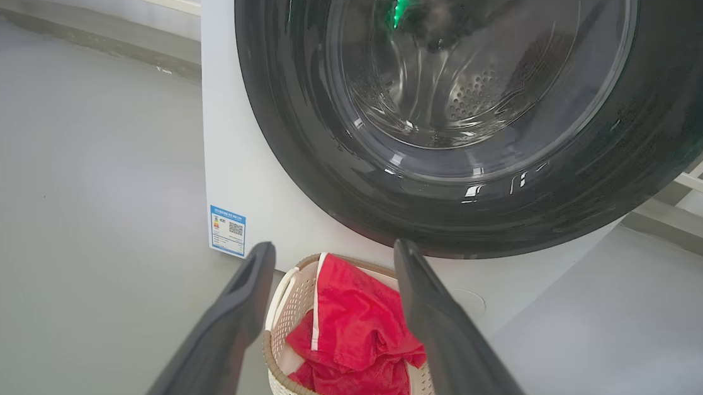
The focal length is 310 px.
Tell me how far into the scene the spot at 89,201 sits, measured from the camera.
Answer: Approximately 57.3 cm.
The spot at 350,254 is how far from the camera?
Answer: Estimated at 54.2 cm.
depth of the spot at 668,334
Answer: 92.3 cm or so.
